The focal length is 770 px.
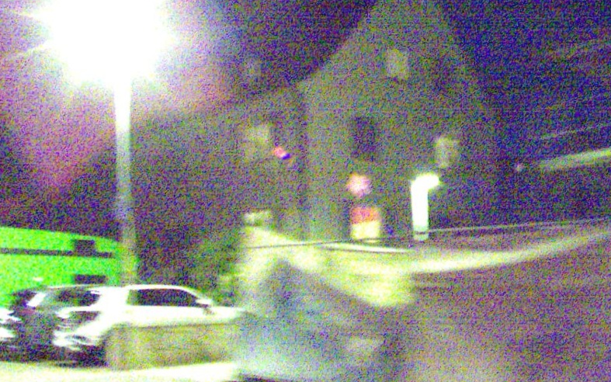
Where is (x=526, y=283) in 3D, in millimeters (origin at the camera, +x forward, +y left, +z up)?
(7180, -2117, -841)

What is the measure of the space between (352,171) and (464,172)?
17.8ft

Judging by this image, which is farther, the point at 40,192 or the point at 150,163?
the point at 150,163

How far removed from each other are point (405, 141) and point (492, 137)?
4.95 meters

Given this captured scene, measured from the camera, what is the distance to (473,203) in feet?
93.1

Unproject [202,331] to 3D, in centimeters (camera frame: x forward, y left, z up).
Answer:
(1564, 197, -268)

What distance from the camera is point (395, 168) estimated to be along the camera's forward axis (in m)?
26.1

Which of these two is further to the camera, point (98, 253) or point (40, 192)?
point (40, 192)

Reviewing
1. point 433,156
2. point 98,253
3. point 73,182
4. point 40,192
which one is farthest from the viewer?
point 73,182

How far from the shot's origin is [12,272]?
21111 mm

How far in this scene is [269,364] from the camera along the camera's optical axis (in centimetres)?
1046

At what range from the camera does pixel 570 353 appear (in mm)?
6664

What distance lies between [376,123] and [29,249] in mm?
10844

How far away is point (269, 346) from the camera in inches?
416

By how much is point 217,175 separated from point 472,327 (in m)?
20.9

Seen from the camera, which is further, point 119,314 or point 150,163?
point 150,163

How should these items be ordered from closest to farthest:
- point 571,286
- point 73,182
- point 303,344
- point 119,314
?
1. point 571,286
2. point 303,344
3. point 119,314
4. point 73,182

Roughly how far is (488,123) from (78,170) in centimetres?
1512

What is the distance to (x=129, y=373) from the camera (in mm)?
14343

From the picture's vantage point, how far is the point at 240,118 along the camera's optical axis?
2712 centimetres

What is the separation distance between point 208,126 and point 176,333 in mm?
14204

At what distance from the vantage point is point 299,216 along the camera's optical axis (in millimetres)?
24175

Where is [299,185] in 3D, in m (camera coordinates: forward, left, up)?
(24.26, 0.12, 0.15)
